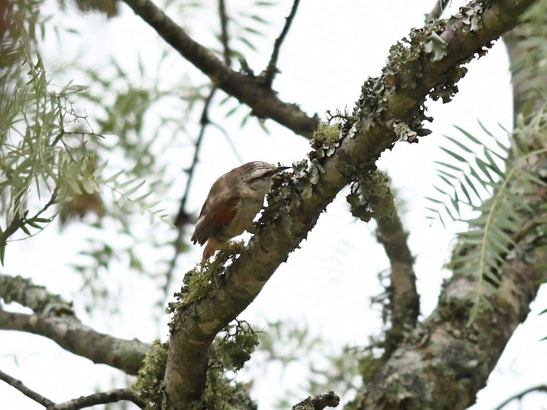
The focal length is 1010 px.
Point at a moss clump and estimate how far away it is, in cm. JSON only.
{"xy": [206, 277], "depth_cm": 89.6}
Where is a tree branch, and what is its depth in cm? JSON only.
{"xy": [399, 277], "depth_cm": 135.4}
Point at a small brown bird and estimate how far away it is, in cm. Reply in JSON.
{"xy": [233, 204], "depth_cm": 91.1}
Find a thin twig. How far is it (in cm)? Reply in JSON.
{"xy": [182, 202], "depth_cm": 136.3}
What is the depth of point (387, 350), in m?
1.28
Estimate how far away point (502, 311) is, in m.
1.25
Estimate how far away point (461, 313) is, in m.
1.26
